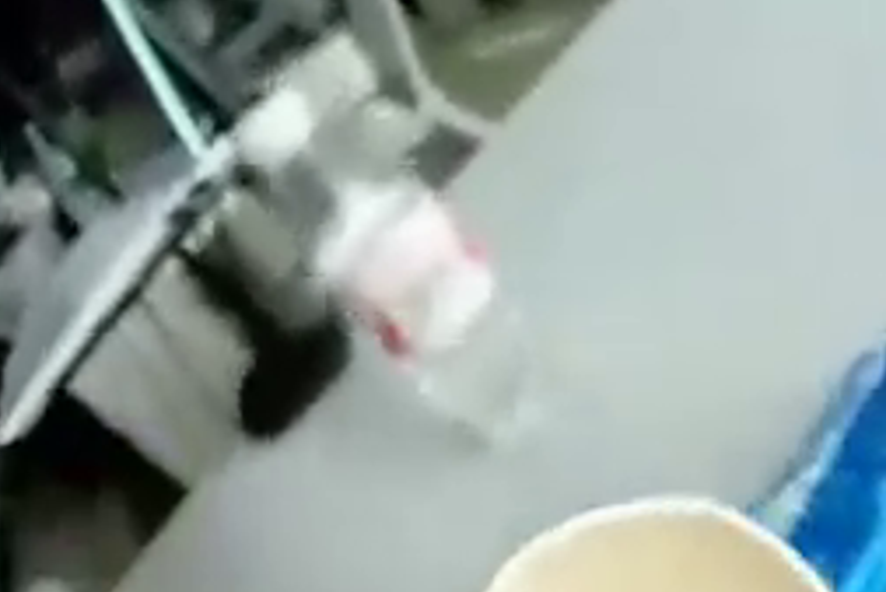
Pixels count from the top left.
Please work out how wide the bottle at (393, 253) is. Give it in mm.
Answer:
~53 mm
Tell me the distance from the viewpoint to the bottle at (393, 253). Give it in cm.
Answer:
~27.2 cm
